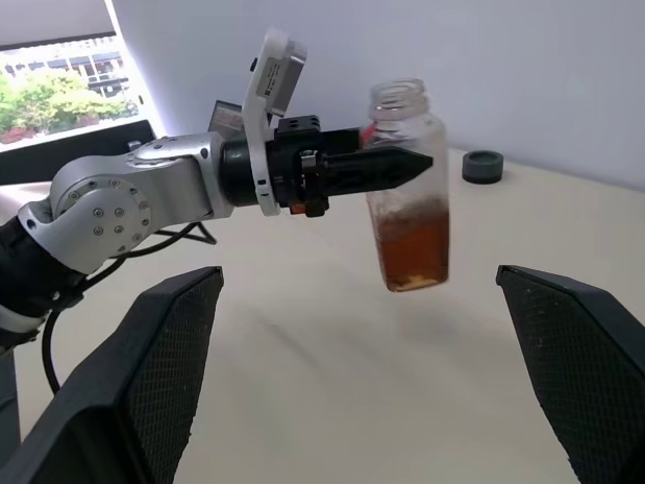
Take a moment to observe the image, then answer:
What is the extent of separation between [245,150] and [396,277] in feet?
0.491

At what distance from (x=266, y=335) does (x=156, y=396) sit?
13.95 inches

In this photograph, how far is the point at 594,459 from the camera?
0.068m

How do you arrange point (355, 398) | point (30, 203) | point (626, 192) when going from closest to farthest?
point (30, 203) → point (355, 398) → point (626, 192)

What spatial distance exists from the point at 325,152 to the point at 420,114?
0.206 ft

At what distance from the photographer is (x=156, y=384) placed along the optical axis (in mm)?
65

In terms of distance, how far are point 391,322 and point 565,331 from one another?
337mm

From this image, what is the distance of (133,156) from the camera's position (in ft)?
0.864

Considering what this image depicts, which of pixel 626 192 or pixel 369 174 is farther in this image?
pixel 626 192

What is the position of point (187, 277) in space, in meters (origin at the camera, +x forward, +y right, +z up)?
(0.091, -0.030, -0.008)

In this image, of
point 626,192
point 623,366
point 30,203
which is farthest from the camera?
point 626,192

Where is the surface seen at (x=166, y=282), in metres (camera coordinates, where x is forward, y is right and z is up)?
(0.088, -0.034, -0.009)

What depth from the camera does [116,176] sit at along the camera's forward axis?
0.247m

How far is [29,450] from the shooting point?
0.050 m

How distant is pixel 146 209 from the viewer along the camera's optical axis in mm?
256

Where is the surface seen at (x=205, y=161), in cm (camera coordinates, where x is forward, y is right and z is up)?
(25.8, -7.4, 5.1)

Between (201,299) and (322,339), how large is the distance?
32.1 centimetres

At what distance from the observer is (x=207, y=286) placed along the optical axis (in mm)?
93

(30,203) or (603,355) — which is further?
(30,203)

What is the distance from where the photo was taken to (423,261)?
0.306 m

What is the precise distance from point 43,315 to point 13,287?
2.9cm

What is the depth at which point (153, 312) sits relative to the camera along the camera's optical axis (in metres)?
0.072

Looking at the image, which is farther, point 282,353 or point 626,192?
point 626,192
